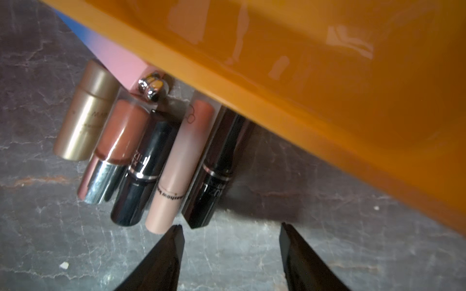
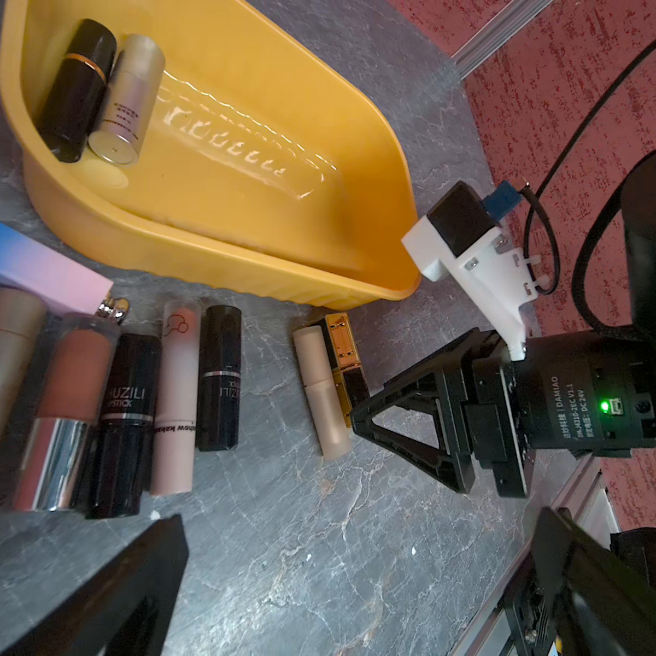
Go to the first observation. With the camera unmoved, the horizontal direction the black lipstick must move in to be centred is right.
